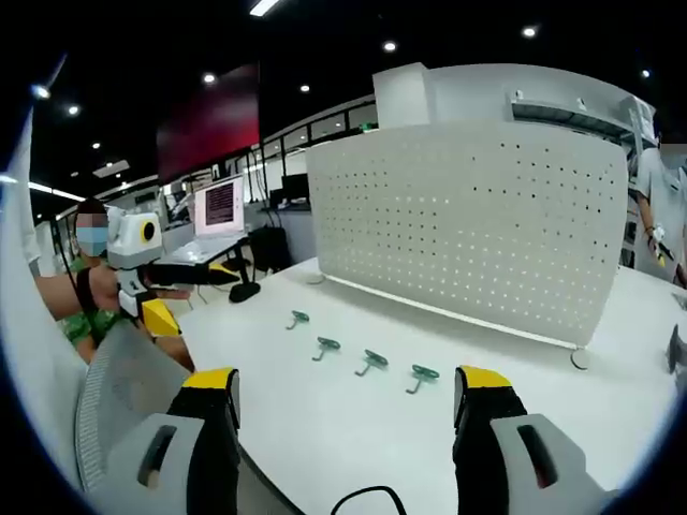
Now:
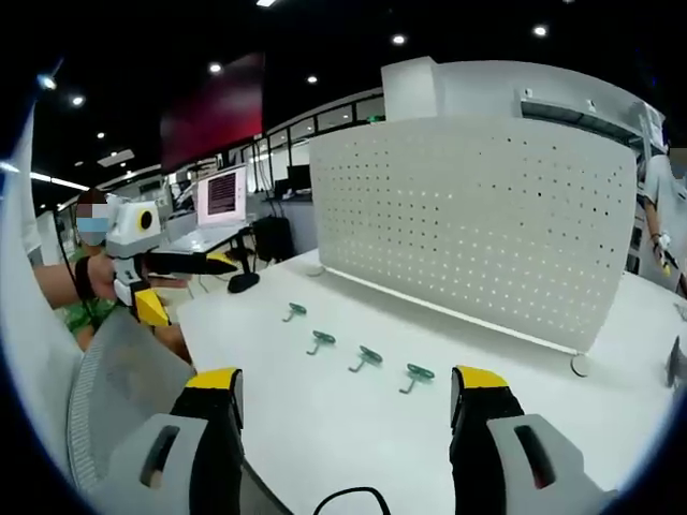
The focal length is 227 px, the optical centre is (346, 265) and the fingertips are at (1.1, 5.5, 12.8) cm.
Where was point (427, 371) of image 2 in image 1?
[432, 371]
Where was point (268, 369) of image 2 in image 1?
[273, 377]
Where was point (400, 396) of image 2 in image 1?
[406, 397]
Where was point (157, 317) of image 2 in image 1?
[166, 326]
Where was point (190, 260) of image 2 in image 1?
[192, 270]
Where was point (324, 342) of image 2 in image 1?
[329, 348]
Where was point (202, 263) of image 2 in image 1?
[204, 273]
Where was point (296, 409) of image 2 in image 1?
[304, 414]
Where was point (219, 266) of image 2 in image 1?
[221, 276]
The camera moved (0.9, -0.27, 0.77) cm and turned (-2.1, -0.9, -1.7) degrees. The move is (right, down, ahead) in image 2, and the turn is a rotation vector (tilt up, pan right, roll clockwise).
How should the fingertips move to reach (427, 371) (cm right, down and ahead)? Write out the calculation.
Same point in image 1: (432, 371)
Lens distortion: too large to triangulate
Estimated depth ≈ 28.1 cm
Right of the camera ≈ 11.3 cm
Down from the camera ≈ 15.0 cm
From the fingertips = (right, down, depth) − fingertips = (11.3, 15.0, 28.1) − (1.1, 5.5, 12.8) = (10.2, 9.5, 15.3) cm
If I closed now, would that point be between the fingertips? no
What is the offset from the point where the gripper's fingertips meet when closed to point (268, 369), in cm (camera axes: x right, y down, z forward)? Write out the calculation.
Same point in image 1: (273, 377)
Lens distortion: too large to triangulate
Estimated depth ≈ 32.0 cm
Right of the camera ≈ -12.4 cm
Down from the camera ≈ 16.6 cm
From the fingertips = (right, down, depth) − fingertips = (-12.4, 16.6, 32.0) − (1.1, 5.5, 12.8) = (-13.5, 11.1, 19.2) cm
If I closed now, would that point be between the fingertips? no
